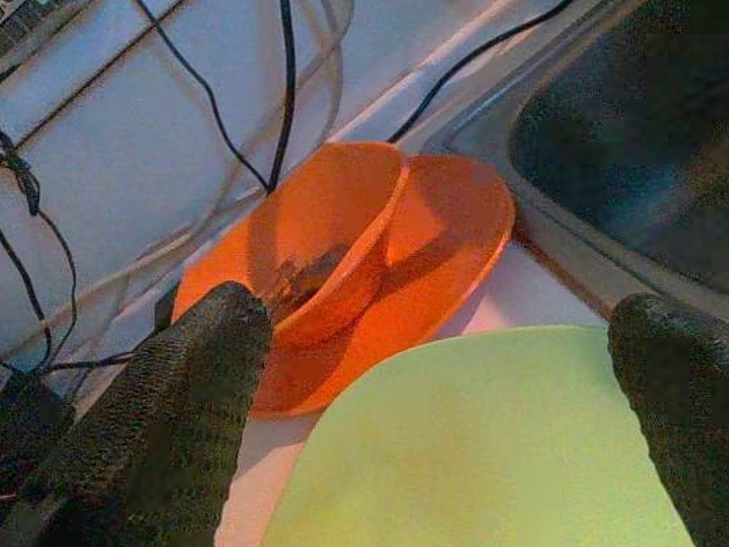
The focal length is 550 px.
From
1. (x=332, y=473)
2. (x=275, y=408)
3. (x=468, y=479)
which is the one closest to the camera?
(x=468, y=479)

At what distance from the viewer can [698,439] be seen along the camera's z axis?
72 millimetres

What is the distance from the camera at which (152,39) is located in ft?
1.411

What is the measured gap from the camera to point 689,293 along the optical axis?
0.217m

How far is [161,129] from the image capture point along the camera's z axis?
46.4cm

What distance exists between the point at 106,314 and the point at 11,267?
0.288ft

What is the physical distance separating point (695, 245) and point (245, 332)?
47.1 centimetres

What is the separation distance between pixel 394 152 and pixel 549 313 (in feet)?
0.476

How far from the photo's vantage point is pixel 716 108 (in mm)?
470

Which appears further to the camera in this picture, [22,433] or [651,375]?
[22,433]

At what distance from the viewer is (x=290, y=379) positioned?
0.335 meters

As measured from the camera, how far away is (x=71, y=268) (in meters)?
0.508

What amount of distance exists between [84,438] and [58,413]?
0.526m

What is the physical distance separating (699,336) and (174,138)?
1.524ft

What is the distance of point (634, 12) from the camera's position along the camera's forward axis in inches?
16.87

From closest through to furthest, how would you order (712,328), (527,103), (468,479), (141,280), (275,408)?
(712,328) < (468,479) < (275,408) < (527,103) < (141,280)

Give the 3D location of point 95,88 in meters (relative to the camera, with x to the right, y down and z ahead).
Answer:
(-0.211, -0.145, 0.438)

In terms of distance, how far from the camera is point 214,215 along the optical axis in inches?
19.99

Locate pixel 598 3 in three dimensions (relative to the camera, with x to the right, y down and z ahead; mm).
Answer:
(199, -230, 453)

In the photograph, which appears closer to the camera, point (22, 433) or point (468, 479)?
point (468, 479)

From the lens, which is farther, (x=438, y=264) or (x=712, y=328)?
(x=438, y=264)

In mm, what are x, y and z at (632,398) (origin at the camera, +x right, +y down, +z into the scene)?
(45, 21, 91)

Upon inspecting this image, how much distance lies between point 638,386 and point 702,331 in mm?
18
